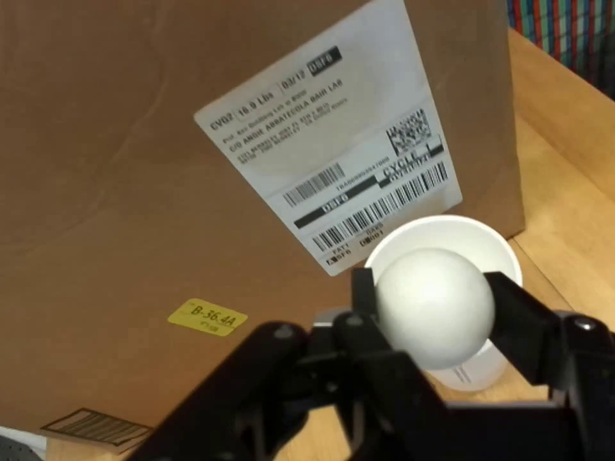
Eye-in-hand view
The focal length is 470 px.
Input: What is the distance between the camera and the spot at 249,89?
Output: 0.197m
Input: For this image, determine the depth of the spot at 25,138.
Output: 0.184m
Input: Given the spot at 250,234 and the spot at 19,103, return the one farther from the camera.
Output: the spot at 250,234
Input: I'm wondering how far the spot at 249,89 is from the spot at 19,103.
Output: 0.081m
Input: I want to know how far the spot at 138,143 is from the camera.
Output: 0.199m
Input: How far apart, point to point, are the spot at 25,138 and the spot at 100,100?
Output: 0.031m
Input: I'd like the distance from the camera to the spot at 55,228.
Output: 0.216m
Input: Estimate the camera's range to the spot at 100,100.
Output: 0.182m
